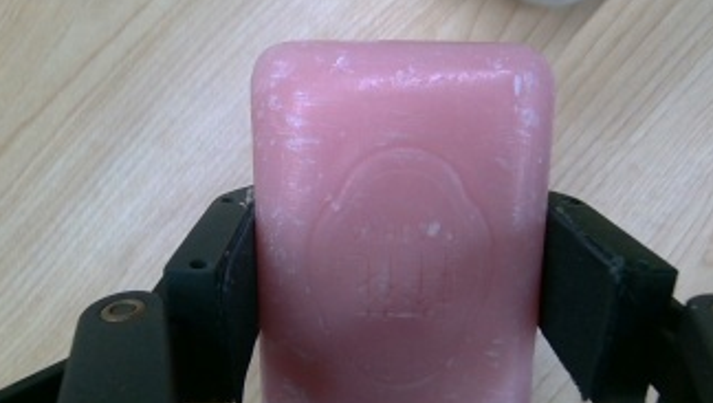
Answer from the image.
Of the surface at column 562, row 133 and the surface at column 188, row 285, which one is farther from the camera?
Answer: surface at column 562, row 133
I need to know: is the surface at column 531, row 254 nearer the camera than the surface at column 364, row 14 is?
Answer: yes
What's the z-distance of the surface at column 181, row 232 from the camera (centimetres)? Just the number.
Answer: 17.1
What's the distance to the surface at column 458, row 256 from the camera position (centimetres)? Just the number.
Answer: 7.3
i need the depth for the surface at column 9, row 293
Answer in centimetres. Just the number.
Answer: 17.1
